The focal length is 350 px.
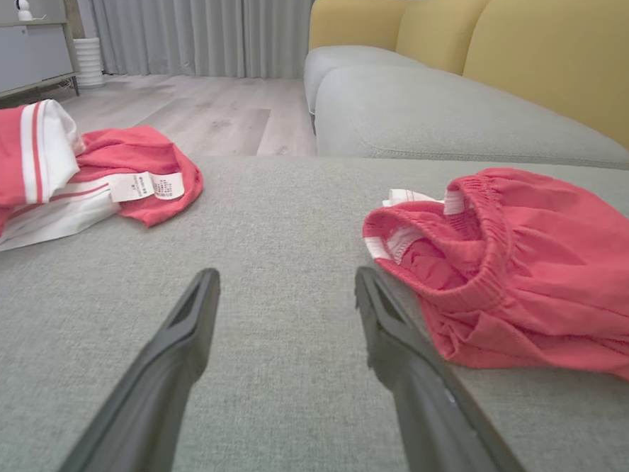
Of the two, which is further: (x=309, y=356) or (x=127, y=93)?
(x=127, y=93)

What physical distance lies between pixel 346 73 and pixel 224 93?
1.735m

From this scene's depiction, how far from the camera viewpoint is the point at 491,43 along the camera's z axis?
1357 millimetres

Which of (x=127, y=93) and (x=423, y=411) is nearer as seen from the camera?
(x=423, y=411)

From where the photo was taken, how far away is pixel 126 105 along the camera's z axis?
88.91 inches

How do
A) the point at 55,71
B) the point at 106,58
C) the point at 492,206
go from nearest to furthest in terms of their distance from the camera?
the point at 492,206 → the point at 55,71 → the point at 106,58

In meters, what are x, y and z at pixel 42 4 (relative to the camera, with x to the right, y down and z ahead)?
(-2.010, -1.726, 2.391)

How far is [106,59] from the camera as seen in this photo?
333.7 cm

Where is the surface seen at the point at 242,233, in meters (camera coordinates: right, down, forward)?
(-0.056, -0.002, 0.268)

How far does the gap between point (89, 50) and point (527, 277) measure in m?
3.443

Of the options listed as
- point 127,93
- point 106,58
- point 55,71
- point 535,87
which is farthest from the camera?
point 106,58

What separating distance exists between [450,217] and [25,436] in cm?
25.4

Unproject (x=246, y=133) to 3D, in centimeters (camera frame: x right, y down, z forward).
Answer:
(-35.8, -53.7, 182.4)

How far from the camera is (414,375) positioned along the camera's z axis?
0.073m

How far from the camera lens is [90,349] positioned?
17.4 centimetres

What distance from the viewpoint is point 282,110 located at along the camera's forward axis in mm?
2304

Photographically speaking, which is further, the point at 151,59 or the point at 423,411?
the point at 151,59

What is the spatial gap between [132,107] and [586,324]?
8.582 ft

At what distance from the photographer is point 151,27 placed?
323.7 centimetres

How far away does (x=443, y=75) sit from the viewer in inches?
50.66

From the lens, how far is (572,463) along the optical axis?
149 mm

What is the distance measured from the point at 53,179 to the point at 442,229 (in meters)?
0.284

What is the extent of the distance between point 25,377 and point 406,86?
105.1 centimetres
